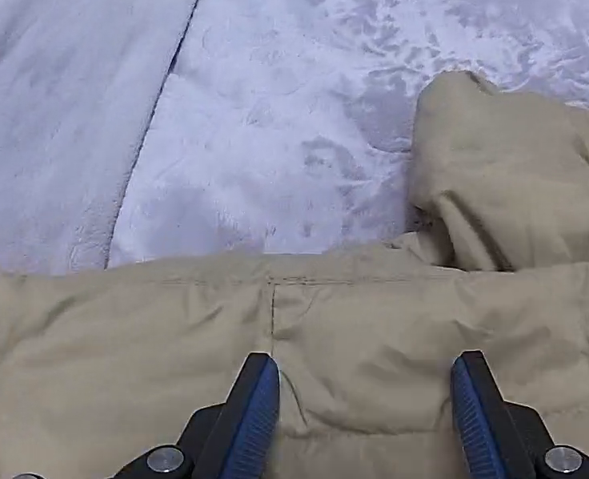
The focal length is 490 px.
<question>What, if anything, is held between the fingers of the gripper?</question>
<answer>Nothing; the fingers are apart.</answer>
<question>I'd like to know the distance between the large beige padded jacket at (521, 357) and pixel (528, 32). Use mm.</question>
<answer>Approx. 235 mm.</answer>
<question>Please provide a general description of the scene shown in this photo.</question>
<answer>A beige padded item with stitched seams, resembling a jacket, lies across a soft, pale lilac-grey surface with a textured pattern. Two dark gripper fingers with ribbed blue inner faces extend into view from the bottom edge. A bunched section of the beige fabric rises at the right.</answer>
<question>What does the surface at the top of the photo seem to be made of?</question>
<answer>Soft, plush fabric.</answer>
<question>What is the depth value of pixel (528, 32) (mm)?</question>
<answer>Approx. 263 mm.</answer>
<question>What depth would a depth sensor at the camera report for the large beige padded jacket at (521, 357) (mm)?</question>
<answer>Approx. 114 mm.</answer>
